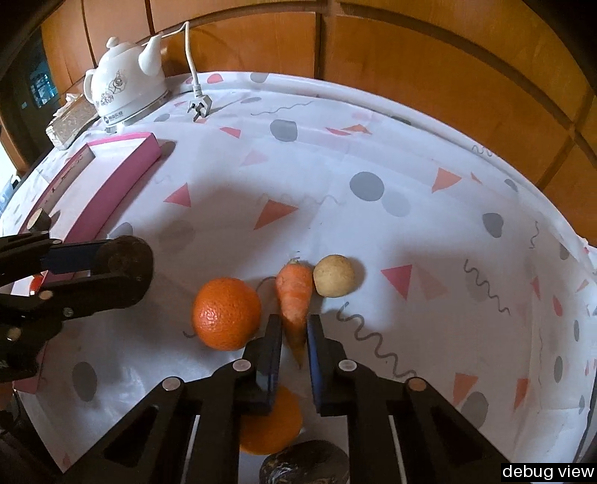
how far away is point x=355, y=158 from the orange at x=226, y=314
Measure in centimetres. It's about 17.9 centimetres.
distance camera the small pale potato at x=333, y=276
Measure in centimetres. The small pale potato at x=333, y=276 sits about 12.9 centimetres away.
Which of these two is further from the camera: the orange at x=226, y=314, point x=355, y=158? It would be point x=355, y=158.
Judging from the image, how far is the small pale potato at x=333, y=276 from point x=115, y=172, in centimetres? It comes to 21.1 centimetres.
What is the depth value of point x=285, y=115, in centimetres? I'd estimate 23.9 centimetres.
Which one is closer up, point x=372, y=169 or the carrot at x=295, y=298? Pretty sure it's the carrot at x=295, y=298.
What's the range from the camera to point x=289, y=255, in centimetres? It's 15.5 centimetres away.
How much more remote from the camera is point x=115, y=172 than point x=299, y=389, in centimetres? Just about 4.1 centimetres.
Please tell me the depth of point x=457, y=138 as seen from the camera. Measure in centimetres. 22.1 centimetres.
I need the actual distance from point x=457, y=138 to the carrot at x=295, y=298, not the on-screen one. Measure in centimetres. approx 30.7 centimetres
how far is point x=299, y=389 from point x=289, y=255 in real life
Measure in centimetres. About 8.7 centimetres apart.
